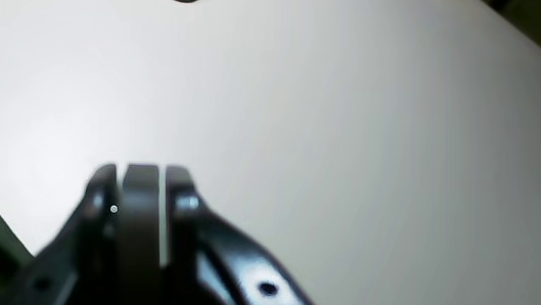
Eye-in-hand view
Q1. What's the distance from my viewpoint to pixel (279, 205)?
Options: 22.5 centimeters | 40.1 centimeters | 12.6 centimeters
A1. 40.1 centimeters

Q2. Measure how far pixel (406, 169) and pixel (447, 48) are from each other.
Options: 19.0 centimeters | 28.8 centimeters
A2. 19.0 centimeters

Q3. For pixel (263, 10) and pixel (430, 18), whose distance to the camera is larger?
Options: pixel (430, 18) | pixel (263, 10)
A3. pixel (430, 18)

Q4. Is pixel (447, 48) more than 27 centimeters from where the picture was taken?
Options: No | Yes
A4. Yes

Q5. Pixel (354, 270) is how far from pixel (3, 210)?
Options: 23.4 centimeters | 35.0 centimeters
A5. 23.4 centimeters

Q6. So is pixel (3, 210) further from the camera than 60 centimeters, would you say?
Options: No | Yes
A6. No

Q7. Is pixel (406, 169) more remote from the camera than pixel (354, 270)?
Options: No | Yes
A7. Yes

